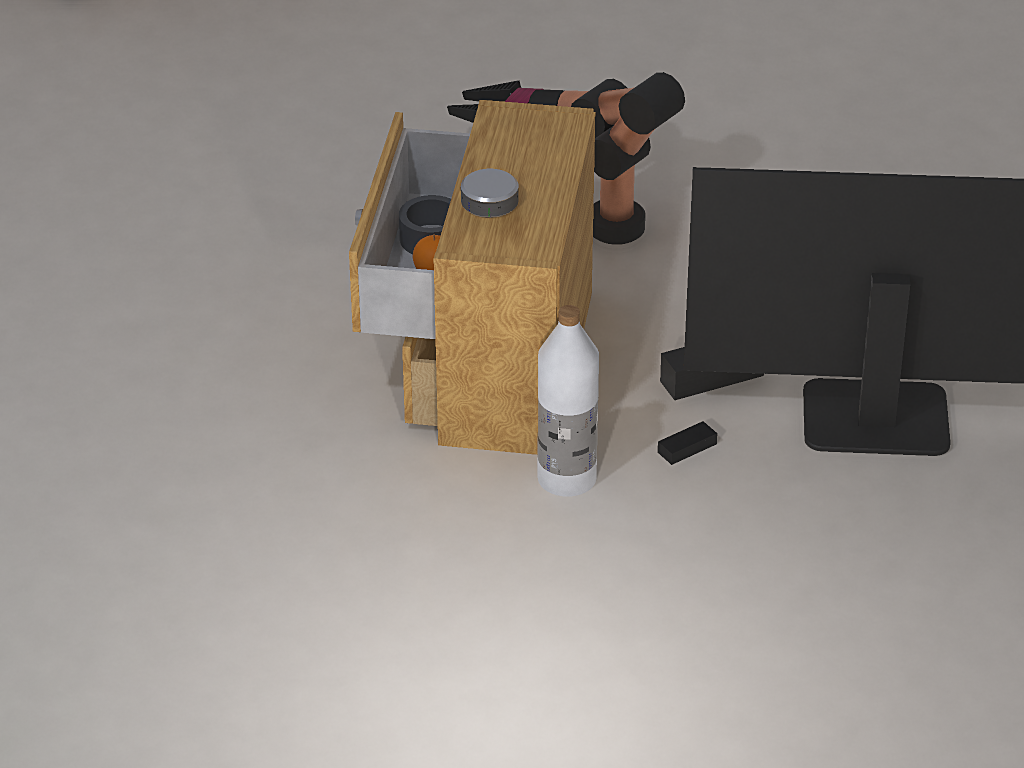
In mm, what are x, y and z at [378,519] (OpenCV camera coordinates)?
(-196, 199, 4117)

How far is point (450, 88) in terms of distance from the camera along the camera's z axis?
5.031 metres

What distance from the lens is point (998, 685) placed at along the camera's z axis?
384.5 cm

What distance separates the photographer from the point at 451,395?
418.4 cm

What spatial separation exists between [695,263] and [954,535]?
0.549m

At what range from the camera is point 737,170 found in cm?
402.6

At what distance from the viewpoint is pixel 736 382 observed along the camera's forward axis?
171.81 inches

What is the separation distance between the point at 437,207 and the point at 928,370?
2.615 ft

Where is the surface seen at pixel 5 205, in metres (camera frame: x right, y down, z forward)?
(-0.858, -0.302, 4.748)

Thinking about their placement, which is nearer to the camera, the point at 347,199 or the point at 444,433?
the point at 444,433

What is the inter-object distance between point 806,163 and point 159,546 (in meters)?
1.420

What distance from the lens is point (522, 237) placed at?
13.358 feet

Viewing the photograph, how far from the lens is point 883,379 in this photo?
4209mm

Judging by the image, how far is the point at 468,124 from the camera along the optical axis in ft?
16.205

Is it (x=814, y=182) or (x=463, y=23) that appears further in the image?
(x=463, y=23)

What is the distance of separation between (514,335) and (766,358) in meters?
0.406
